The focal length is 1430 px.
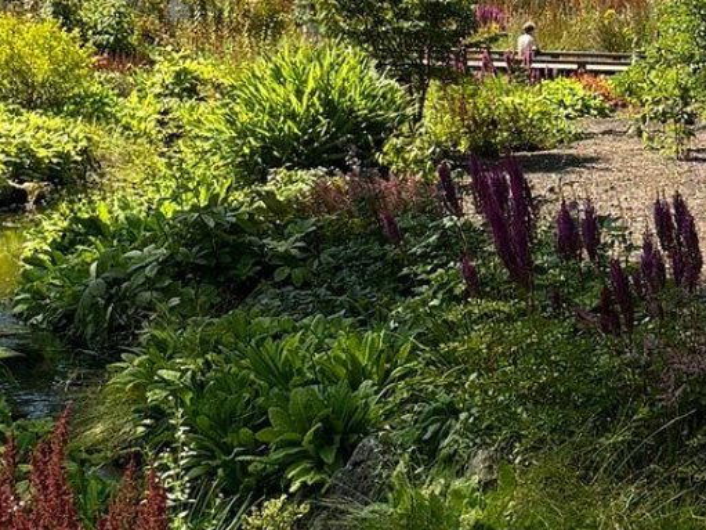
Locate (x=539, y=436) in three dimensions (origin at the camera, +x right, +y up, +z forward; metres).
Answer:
(0.57, -0.52, 4.37)

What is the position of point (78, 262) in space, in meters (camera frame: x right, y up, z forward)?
(-1.47, 0.02, 7.78)

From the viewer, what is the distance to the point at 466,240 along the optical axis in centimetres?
639

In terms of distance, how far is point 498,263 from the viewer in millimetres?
5864

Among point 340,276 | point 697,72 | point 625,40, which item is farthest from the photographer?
point 625,40

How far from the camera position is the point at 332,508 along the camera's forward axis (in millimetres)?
4578

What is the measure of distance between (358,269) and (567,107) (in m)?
7.08

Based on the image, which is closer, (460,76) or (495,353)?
(495,353)

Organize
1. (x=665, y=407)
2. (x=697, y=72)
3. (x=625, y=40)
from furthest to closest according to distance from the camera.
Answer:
(x=625, y=40)
(x=697, y=72)
(x=665, y=407)

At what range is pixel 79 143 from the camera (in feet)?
38.3

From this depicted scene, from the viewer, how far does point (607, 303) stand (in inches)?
169

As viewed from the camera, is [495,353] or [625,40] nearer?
[495,353]

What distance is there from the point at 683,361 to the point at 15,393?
3.48 m

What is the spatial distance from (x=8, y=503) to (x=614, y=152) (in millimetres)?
9366

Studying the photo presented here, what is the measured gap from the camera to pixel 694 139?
11.5 m

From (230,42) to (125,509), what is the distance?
13390 millimetres

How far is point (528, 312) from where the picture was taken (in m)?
5.02

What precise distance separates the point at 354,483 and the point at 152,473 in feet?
7.38

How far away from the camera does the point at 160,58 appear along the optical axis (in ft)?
48.6

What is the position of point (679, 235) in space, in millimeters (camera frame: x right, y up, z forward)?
(1022, 90, 4438)

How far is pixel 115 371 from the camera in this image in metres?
6.40

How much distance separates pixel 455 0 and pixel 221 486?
6.61m
